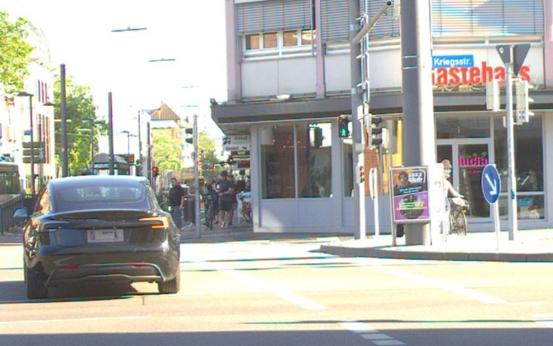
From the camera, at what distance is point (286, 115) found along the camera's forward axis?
199 ft

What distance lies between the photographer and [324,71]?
6019 centimetres

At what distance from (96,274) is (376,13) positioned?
31305mm

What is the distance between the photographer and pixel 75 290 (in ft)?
88.8

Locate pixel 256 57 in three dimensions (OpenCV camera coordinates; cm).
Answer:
(-58, -330, 6191)

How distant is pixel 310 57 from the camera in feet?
199

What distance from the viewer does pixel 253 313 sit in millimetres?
22222

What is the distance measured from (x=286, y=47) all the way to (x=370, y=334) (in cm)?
4642

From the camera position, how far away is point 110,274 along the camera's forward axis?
2462cm

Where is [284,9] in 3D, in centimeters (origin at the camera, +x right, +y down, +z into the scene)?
(22, -461, 6115)

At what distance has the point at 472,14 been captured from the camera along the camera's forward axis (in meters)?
57.8

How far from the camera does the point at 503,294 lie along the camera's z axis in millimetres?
24550

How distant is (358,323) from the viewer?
2097cm

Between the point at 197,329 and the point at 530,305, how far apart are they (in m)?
4.17

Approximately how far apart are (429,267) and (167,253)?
6.23 meters

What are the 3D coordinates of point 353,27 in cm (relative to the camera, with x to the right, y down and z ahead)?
(213, -400, 5934)

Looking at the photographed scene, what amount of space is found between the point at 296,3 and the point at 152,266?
3702cm

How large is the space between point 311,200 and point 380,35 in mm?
8854
